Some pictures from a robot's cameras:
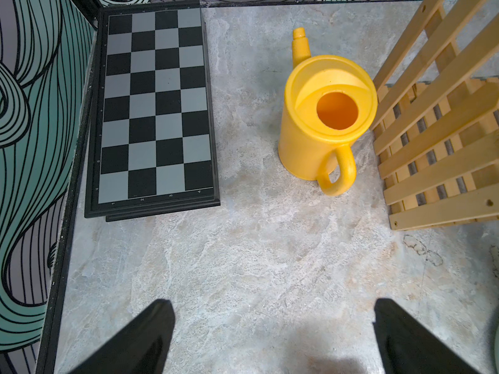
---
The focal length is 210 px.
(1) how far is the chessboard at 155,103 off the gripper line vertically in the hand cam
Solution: 5.6 cm up
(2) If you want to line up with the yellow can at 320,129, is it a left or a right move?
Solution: right
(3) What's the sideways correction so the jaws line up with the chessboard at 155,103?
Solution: 16.5 cm left
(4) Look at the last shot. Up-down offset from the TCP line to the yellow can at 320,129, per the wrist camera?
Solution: 4.5 cm up
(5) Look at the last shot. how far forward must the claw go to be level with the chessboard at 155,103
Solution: 25.3 cm
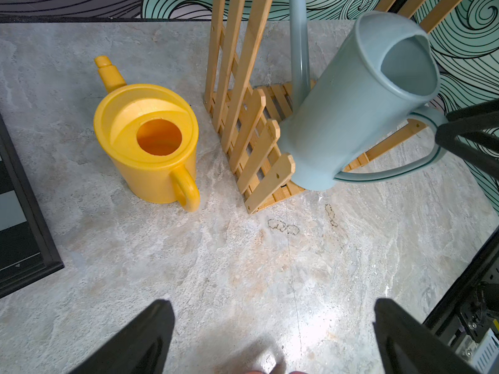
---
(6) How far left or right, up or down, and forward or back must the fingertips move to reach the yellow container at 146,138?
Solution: 13.6 cm left; 3.3 cm up; 16.2 cm forward
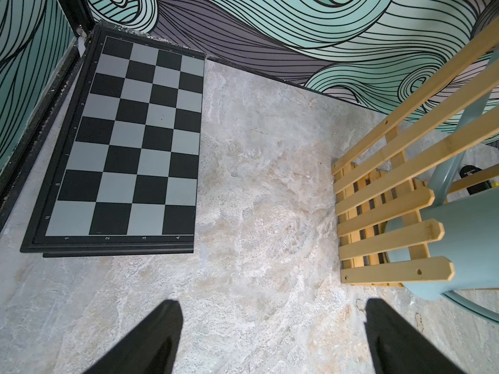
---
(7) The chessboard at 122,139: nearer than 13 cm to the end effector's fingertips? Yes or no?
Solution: no
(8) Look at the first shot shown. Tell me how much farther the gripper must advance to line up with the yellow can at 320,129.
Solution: 14.3 cm
